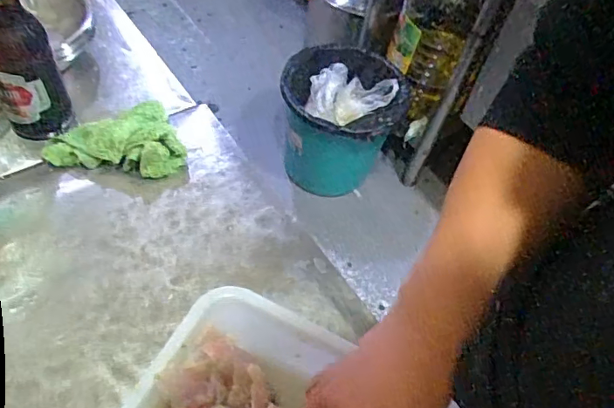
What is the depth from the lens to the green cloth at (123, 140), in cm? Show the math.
Edge pixels: (45, 161), (169, 119)
Actual span across the view ~ 15.6 cm
Span in the image = sqrt((169 - 45)**2 + (161 - 119)**2) = 131 px
Focal length ~ 510 px
Depth = focal length * actual span / span in the image = 510 * 15.6 / 131 = 60.7 cm
